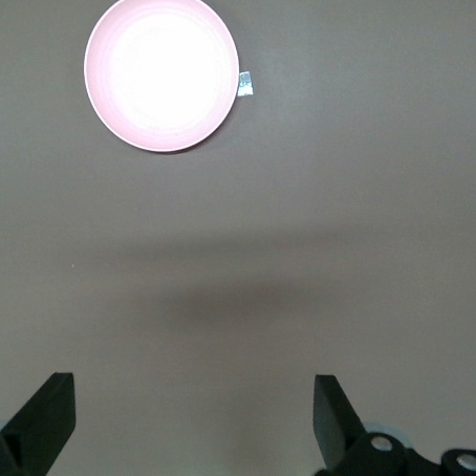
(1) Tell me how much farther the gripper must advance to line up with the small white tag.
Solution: Approx. 39.1 cm.
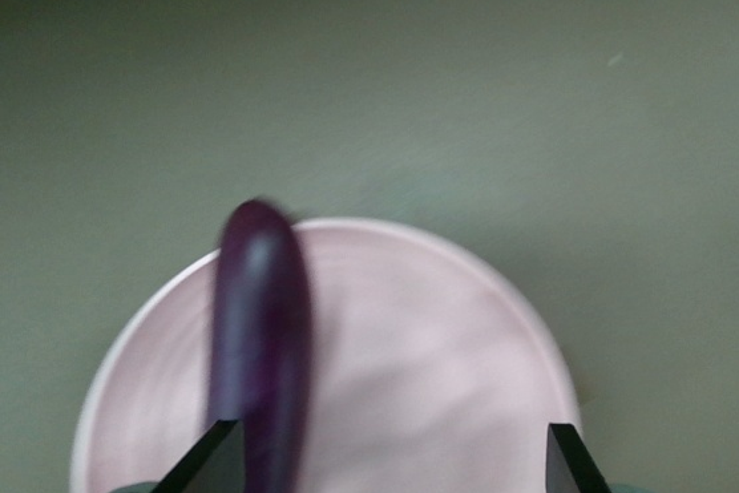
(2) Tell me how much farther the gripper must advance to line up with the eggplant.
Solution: Approx. 1.6 cm.
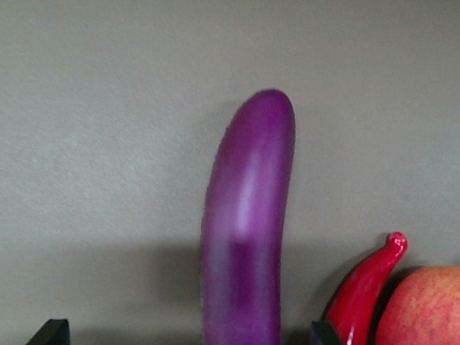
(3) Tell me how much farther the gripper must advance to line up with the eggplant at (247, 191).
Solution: Approx. 2.0 cm.
